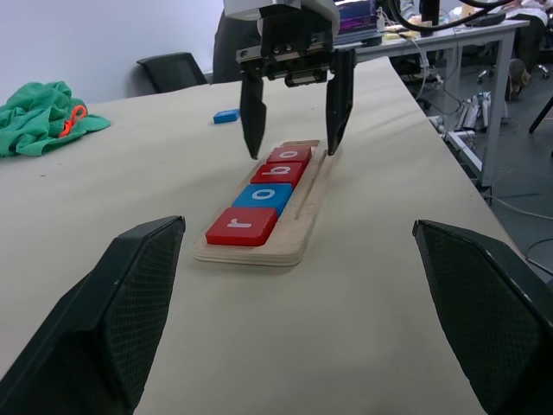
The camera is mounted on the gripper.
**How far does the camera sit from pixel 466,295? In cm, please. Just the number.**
7.6

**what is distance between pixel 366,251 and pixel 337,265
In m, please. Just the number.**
0.018

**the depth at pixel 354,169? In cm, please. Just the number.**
25.3

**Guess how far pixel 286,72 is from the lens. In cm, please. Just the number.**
25.9

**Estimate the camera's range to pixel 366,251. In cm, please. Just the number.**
16.8

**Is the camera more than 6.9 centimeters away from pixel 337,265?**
yep

